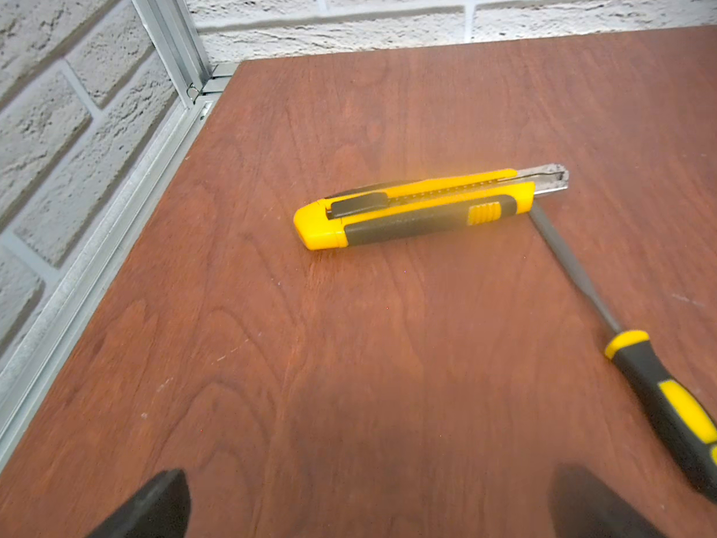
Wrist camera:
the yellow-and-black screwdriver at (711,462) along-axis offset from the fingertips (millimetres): 25
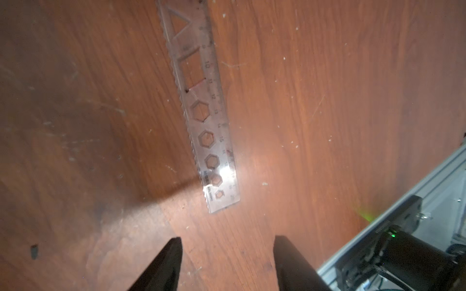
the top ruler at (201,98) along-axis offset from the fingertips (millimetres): 57
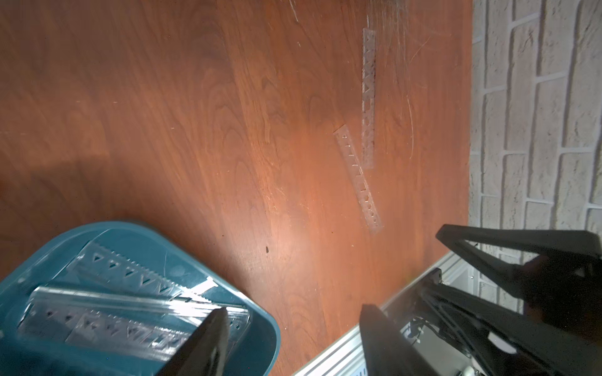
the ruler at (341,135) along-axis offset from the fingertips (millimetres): 284
